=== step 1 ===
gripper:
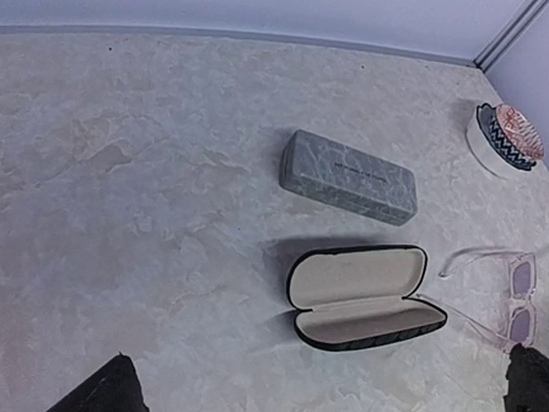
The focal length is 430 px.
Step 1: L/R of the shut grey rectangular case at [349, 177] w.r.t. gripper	right
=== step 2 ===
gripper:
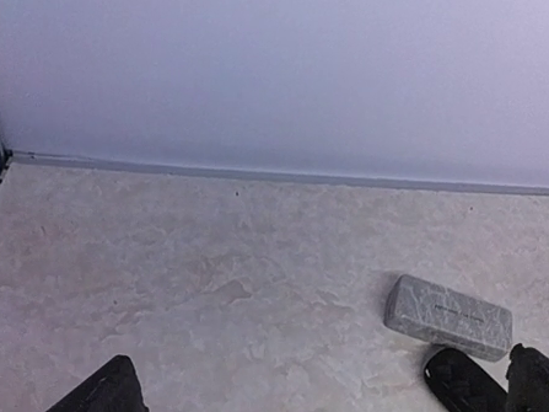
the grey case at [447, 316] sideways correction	right: 5.9 in
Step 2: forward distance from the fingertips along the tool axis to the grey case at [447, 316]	11.3 in
